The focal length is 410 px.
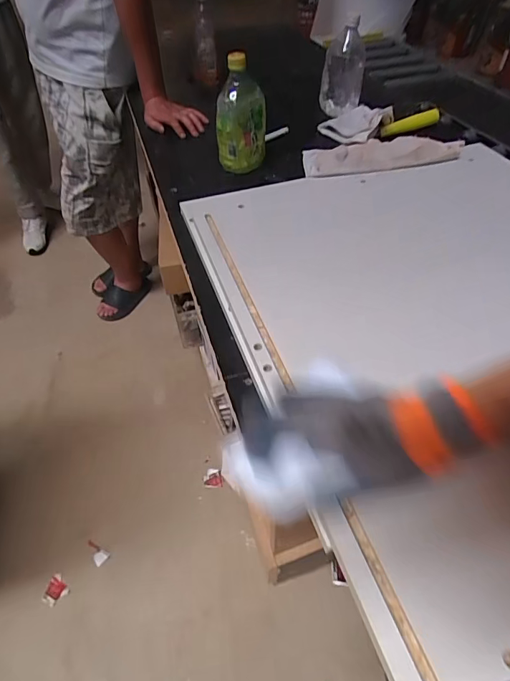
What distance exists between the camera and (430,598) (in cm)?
30.4

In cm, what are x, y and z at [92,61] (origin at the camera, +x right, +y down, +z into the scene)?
(-40.4, -69.6, 101.1)

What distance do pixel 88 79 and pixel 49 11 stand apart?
0.191 meters

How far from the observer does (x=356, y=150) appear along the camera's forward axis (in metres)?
0.840

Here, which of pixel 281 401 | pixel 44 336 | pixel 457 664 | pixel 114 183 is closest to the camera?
pixel 457 664

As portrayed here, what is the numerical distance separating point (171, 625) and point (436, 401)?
3.093 feet

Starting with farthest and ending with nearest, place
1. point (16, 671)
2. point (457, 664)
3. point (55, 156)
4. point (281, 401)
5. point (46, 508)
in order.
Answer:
point (55, 156)
point (46, 508)
point (16, 671)
point (281, 401)
point (457, 664)

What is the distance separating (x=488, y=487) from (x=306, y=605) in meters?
0.848

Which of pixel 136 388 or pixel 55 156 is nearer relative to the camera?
pixel 136 388

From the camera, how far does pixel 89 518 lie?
1127 mm

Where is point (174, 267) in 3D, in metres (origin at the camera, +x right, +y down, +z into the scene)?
(-0.189, -0.172, 0.951)

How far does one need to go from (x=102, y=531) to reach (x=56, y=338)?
0.807 metres

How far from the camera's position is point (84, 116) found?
107.9 cm

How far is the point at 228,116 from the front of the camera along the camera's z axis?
72.0cm

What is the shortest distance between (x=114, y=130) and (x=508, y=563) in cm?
125.6

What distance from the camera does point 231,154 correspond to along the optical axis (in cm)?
77.1

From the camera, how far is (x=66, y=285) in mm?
1913

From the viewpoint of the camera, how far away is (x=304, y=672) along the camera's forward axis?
3.030 ft

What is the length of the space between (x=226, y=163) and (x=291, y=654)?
109.4 centimetres

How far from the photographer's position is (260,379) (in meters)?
0.439

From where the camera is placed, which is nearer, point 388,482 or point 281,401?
point 388,482

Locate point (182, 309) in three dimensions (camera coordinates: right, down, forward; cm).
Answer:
(-19.2, -8.2, 107.2)

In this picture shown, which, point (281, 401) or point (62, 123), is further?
point (62, 123)
